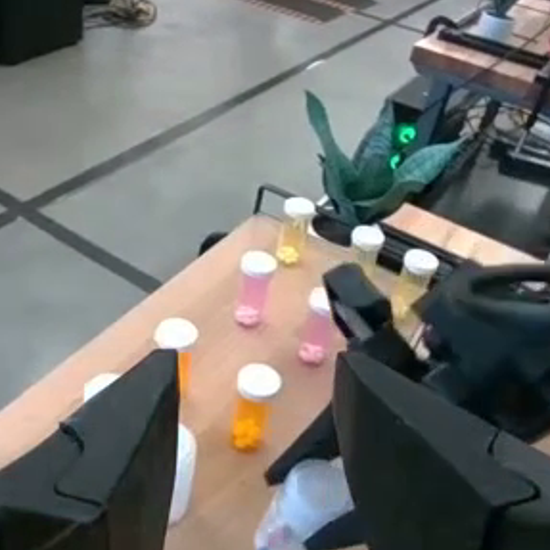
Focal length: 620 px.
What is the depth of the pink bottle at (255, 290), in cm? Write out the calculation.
Physical size ~ 6.5 cm
Endpoints: (250, 327), (261, 251)
Size in the image = sqrt((261 - 250)**2 + (327 - 251)**2) = 77 px
Distance = focal length * physical size / size in the image = 620 * 6.5 / 77 = 52.3 cm
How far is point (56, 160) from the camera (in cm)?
261.7
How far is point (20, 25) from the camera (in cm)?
322.3
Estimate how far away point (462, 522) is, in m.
0.065
